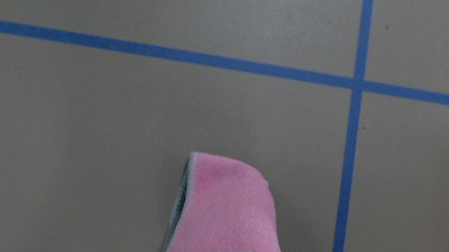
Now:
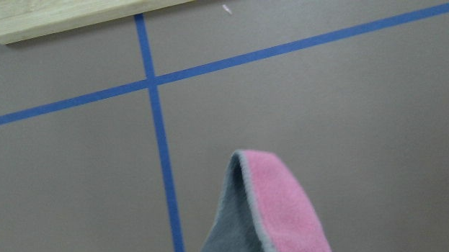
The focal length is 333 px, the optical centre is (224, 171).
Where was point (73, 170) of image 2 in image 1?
out of view
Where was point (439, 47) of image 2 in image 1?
[243, 110]
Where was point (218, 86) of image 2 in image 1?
out of view
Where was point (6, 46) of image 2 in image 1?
out of view
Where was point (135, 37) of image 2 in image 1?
out of view
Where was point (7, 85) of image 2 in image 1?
out of view
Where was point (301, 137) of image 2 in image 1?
[50, 152]
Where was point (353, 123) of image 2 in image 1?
[115, 158]
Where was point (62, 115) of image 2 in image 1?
out of view
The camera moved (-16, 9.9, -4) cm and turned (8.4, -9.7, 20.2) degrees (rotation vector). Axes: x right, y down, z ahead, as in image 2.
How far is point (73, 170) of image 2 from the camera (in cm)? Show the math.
Same point in image 1: out of view, so can't triangulate
Depth ≈ 34.4 cm
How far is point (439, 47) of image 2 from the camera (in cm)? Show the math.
Same point in image 1: (243, 110)
Lens distortion: small
Corrected for the turn = (243, 110) rotated by (-8.4, 9.7, -20.2) degrees = (285, 145)
Shift in x = 285 − 439 = -154 px
Pixels from centre = 285 − 224 = 61 px
Depth = (focal length × move right − pixels from centre × move ahead) ÷ shift = (333 × (-16) − 61 × (-4)) ÷ (-154) = (-5328 − (-244)) ÷ (-154) = -5084 ÷ (-154) = 33.0 cm
